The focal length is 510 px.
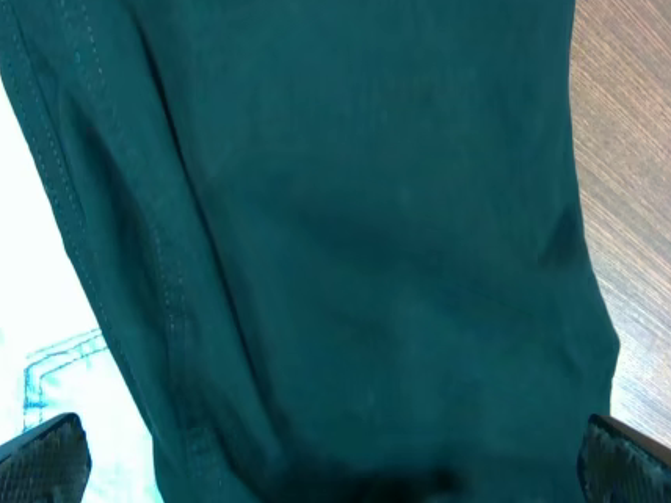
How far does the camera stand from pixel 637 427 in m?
0.390

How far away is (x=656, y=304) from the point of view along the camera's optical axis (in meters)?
0.383

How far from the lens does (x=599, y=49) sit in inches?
13.41

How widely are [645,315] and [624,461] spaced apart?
0.355 m

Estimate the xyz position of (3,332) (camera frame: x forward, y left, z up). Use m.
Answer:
(0.209, 0.137, -0.034)

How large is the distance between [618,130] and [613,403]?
201mm

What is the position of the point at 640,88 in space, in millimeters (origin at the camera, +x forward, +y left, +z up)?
(356, -215, 115)

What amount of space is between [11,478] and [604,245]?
374mm

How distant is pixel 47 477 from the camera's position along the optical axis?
0.082 meters

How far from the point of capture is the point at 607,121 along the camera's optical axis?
0.349 metres

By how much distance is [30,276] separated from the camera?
208 millimetres

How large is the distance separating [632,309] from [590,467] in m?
0.334

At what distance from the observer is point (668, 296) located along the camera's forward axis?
0.387 m

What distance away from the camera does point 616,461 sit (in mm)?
82

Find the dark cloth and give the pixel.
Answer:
(353, 212)
